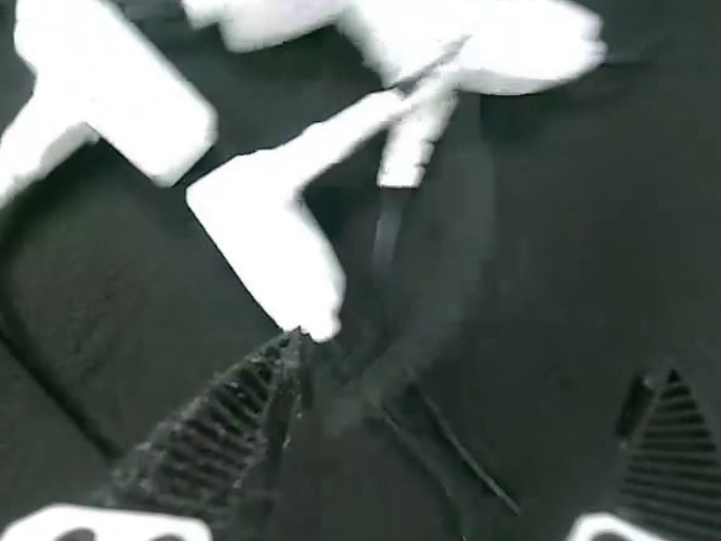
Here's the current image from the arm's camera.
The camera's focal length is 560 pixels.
Prompt: Camera-to-spot at pixel (74, 278) range? No need to be exact.
Response: 17 cm from the camera.

Prompt: What's the depth to the spot at pixel (475, 163)? No need to be exact.
Response: 20 cm.

Prompt: Compare the depth of the spot at pixel (421, 461) and the spot at pixel (157, 507); which is closer to the camera?
Response: The spot at pixel (157, 507) is closer to the camera.

Prompt: How much distance separates the camera from the spot at pixel (450, 319)? No need to be exact.
Response: Depth: 20 cm.

Prompt: Which sits further from the lens, the spot at pixel (663, 457) or the spot at pixel (38, 398)?
Response: Looks like the spot at pixel (38, 398).

Prompt: What's the spatial distance between the spot at pixel (38, 398) and the spot at pixel (421, 461)? No need to be exact.
Response: approx 13 cm

